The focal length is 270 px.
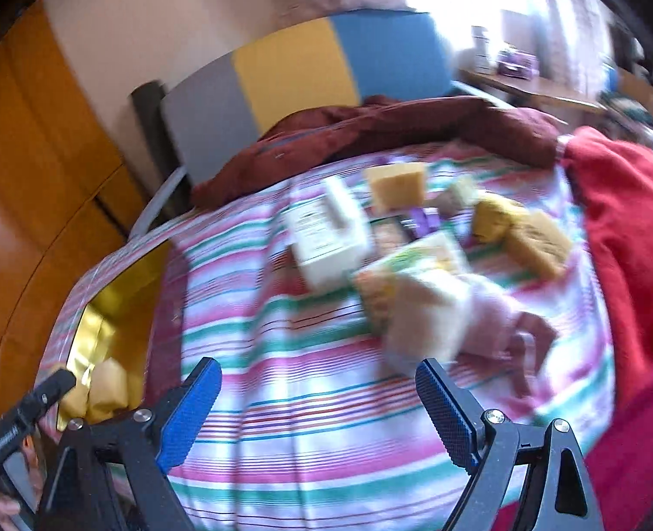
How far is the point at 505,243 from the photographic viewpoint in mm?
232

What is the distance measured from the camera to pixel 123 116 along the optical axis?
93.1cm

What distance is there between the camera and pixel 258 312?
0.274m

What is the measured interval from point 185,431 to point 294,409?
0.135m

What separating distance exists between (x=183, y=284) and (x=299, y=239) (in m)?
0.195

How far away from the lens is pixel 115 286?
368 mm

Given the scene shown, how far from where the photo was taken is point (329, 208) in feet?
0.903

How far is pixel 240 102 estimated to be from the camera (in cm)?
79.9

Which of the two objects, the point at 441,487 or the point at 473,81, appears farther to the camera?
the point at 473,81

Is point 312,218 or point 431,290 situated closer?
point 431,290

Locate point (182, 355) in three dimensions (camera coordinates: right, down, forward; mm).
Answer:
(-166, 102, 262)

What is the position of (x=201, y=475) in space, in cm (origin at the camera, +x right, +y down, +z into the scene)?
(-11.2, 18.7, 16.2)

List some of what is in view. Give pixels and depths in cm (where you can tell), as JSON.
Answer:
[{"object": "white carton", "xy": [328, 242], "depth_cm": 24.0}, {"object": "orange-yellow sponge", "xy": [399, 186], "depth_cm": 29.1}, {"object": "red cloth", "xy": [622, 207]}, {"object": "brown sponge", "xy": [540, 242], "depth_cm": 19.9}, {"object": "green-printed packet", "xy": [410, 259], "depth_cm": 21.5}, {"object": "pale sponge", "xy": [423, 324], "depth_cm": 16.1}]

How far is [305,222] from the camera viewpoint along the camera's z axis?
269 mm

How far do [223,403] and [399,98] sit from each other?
978 mm

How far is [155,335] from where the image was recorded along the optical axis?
8.82 inches

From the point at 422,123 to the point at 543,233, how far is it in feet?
0.933

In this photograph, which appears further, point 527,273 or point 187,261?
point 187,261
